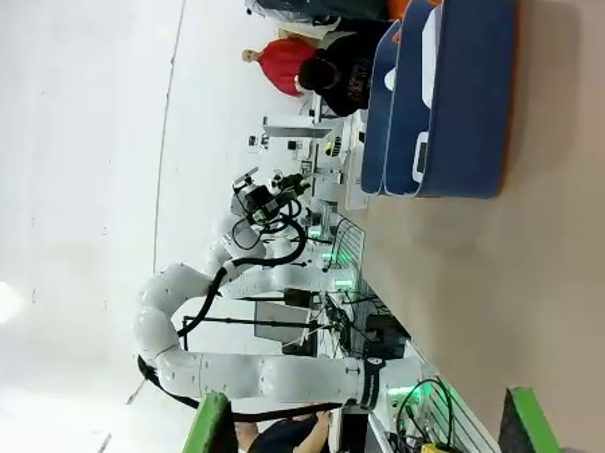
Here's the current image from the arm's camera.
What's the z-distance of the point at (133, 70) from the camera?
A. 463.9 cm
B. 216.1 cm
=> A
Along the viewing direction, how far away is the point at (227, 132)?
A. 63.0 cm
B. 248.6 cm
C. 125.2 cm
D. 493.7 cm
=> D
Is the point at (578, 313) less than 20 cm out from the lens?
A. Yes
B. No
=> B
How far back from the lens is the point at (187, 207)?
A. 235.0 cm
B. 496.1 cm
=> B
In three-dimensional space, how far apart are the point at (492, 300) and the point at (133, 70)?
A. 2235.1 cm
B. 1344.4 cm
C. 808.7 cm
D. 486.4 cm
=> D
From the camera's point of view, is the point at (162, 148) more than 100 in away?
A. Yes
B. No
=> A
